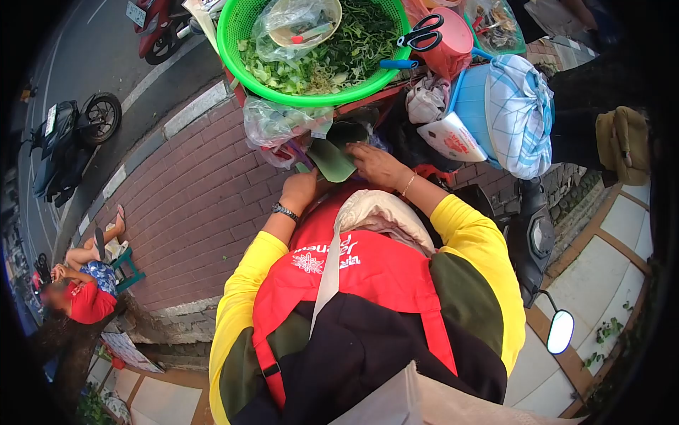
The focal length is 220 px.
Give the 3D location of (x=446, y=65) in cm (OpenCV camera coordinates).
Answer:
(24.2, -32.5, 36.0)

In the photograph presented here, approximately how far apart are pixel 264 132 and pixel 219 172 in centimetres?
106.3

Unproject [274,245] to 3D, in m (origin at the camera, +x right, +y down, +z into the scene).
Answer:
(-0.131, 0.067, 0.422)

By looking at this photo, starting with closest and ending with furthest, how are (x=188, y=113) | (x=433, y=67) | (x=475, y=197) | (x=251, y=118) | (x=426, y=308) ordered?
(x=426, y=308)
(x=251, y=118)
(x=433, y=67)
(x=475, y=197)
(x=188, y=113)

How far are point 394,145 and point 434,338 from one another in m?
0.54

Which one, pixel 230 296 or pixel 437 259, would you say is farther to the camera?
pixel 230 296

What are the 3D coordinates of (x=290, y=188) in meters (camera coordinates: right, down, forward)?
(-0.113, -0.056, 0.497)

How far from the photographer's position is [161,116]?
1223 millimetres

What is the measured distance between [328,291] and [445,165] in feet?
2.03

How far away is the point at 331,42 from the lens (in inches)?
13.96

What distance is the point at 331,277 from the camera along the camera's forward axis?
270 millimetres

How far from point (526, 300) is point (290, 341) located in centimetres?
65.8

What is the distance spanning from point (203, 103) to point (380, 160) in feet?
4.27

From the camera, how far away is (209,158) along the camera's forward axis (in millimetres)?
1213

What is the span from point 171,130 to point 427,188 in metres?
1.63

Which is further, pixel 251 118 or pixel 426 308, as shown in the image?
pixel 251 118

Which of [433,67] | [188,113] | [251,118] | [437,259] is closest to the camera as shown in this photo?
[437,259]

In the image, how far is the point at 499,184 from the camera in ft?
4.58

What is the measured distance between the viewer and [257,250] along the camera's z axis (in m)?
0.42

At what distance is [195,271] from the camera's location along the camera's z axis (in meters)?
1.45

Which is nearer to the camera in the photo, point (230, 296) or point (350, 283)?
point (350, 283)

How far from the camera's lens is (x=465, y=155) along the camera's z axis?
424 mm

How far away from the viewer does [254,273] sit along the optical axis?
0.38 m
